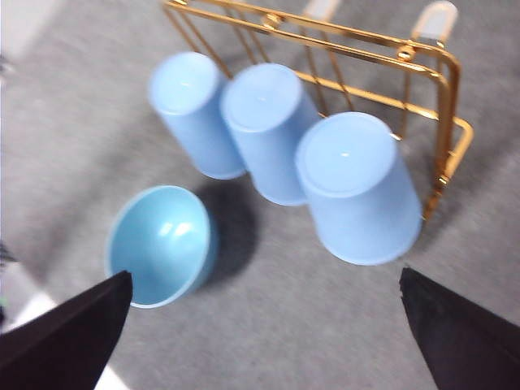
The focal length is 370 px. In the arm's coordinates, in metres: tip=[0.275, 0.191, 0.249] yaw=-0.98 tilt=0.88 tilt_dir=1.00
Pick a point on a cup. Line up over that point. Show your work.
Cup: at (353, 172)
Going straight down, the gripper lands at: (381, 327)
Error right in the picture: about 0.017 m (measured in the arm's xy plane; from this camera angle, the point appears left of the landing spot)
Error up in the picture: about 0.072 m
Picture right, in the arm's axes = (cos(yaw), sin(yaw)) = (cos(-0.98), sin(-0.98)) = (0.557, -0.830)
Picture up, in the arm's axes = (-sin(yaw), cos(yaw)) = (0.830, 0.557)
Move = error right * picture right + error up * picture up = 0.017 * (0.557, -0.830) + 0.072 * (0.830, 0.557) = (0.069, 0.026) m
New position = tip + move = (0.275, 0.191) + (0.069, 0.026) = (0.344, 0.217) m
Length of the move = sqrt(0.069^2 + 0.026^2) = 0.074 m
Lined up before moving (within 0.02 m)? 0.074 >= 0.02, so no
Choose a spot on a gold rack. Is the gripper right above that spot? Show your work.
Gold rack: at (275, 23)
Going straight down, the gripper lands at: (381, 327)
Error right in the picture: about -0.015 m
Error up in the picture: about 0.163 m
Picture right, in the arm's axes = (cos(yaw), sin(yaw)) = (cos(-0.98), sin(-0.98)) = (0.557, -0.830)
Picture up, in the arm's axes = (-sin(yaw), cos(yaw)) = (0.830, 0.557)
Move = error right * picture right + error up * picture up = -0.015 * (0.557, -0.830) + 0.163 * (0.830, 0.557) = (0.127, 0.103) m
New position = tip + move = (0.275, 0.191) + (0.127, 0.103) = (0.402, 0.294) m
Length of the move = sqrt(0.127^2 + 0.103^2) = 0.164 m
Lined up (within 0.02 m)? 0.164 >= 0.02, so no
